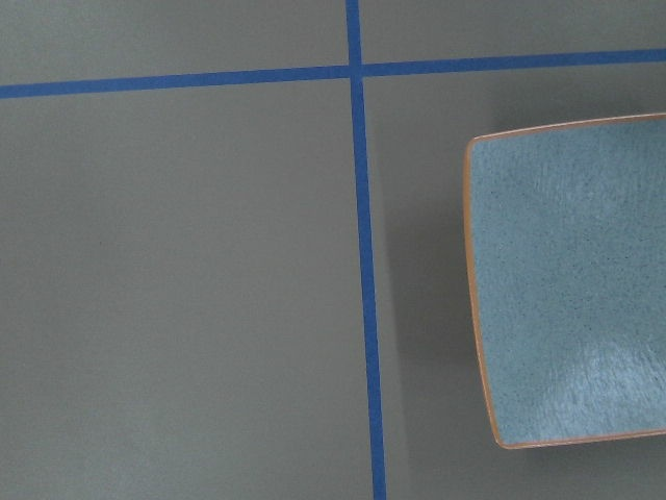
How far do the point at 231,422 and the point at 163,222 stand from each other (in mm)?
167

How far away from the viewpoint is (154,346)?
38.3 cm

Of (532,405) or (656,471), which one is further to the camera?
(656,471)

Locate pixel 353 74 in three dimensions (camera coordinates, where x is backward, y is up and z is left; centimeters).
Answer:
(-38.1, 14.0, -1.6)

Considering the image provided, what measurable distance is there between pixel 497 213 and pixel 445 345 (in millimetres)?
117

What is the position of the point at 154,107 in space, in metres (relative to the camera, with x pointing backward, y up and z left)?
(-0.381, 0.114, 0.141)

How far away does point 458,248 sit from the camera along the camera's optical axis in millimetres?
381

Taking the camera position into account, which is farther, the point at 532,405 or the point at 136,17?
the point at 136,17

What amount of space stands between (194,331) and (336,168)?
0.172 metres

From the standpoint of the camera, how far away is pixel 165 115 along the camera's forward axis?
0.381 metres

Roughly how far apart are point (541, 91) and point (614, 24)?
7.8 cm

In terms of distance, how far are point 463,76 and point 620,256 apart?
177 mm

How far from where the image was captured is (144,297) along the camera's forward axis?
15.05 inches

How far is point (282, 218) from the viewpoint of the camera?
382 millimetres

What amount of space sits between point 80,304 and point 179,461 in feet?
0.483

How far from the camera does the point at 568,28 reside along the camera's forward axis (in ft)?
1.244

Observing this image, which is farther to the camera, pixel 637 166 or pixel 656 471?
pixel 656 471

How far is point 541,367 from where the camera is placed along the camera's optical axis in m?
0.323

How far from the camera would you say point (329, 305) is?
38.2 centimetres

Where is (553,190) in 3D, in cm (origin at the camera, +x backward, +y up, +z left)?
(-32.6, 4.2, -14.9)

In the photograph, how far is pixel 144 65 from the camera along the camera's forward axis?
382 mm
